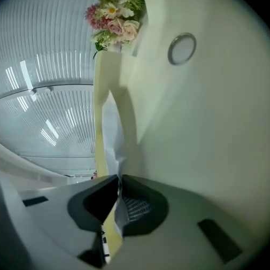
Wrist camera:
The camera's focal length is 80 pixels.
Q1. Is it the case that point [66, 167] lies farther from the camera than point [56, 159]? (yes/no)
A1. yes

Q2. Point [76, 109] vs point [62, 163]: is the first one farther from the camera? (yes/no)
A2. no

Q3. I'd like the distance from the camera to point [58, 102]. (Unit: millimetres) Number only.
A3. 331

Q4. Depth check: is point [91, 165] in front of point [79, 77] from the camera's point of view? (yes/no)
A4. no

